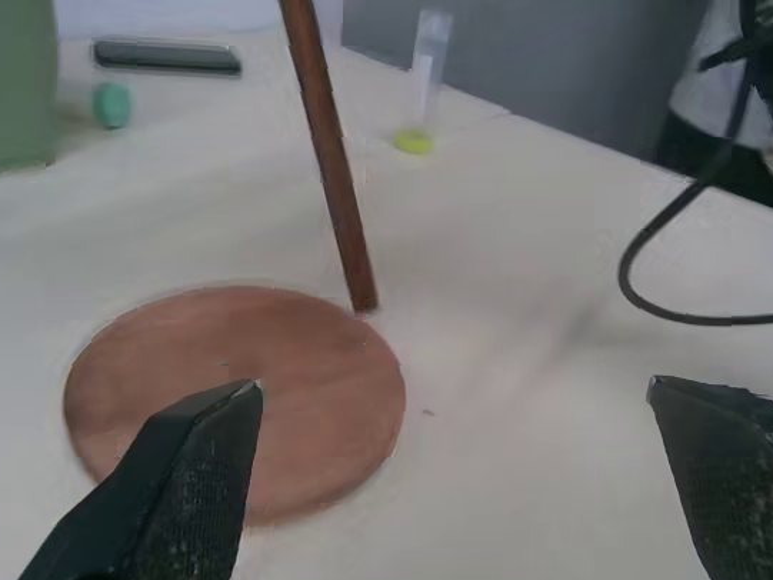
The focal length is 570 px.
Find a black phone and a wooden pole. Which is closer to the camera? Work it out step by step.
Black phone: at (117, 57), depth ~ 57.2 cm
Wooden pole: at (323, 120), depth ~ 22.2 cm
Comparison: 22.2 < 57.2
Closer: wooden pole
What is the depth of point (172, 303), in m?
0.27
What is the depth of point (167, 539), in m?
0.06
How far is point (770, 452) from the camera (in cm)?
7.0
